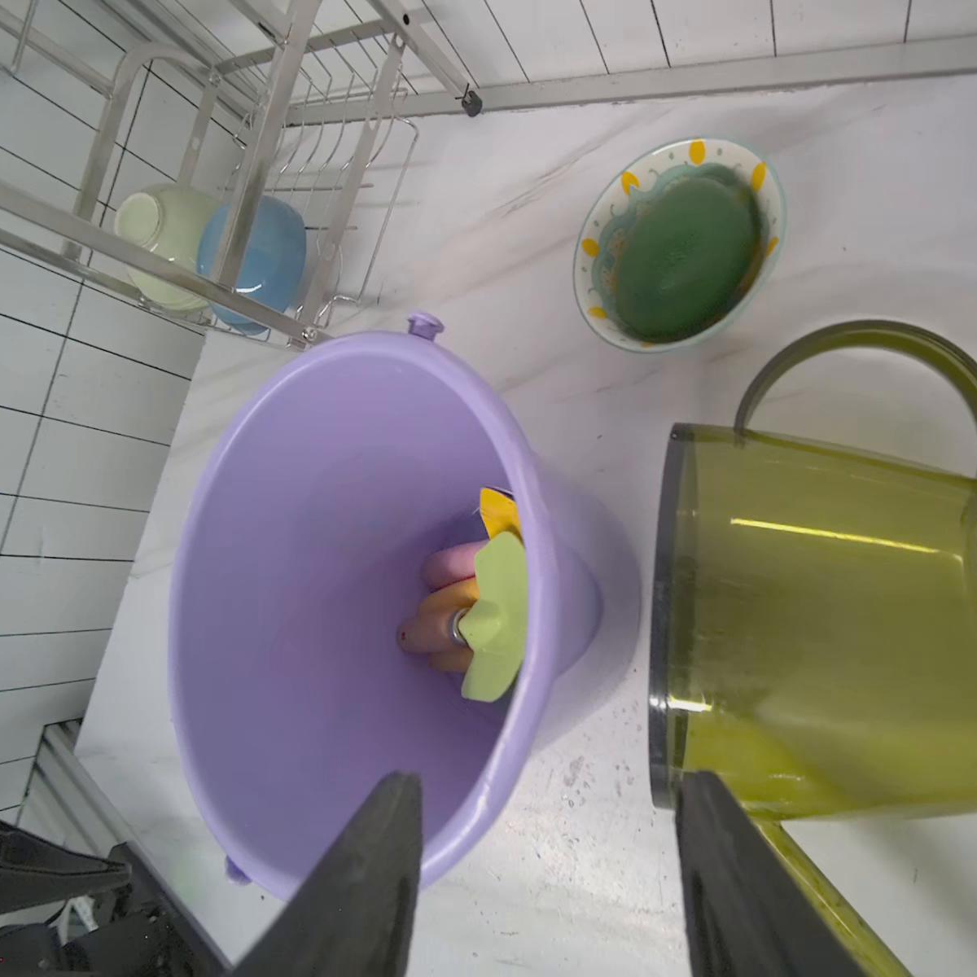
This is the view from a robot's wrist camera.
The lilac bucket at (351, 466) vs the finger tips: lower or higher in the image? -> Higher.
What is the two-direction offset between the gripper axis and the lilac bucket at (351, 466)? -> Left 11.5 cm, then down 3.9 cm.
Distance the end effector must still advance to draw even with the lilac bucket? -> 21.8 cm.
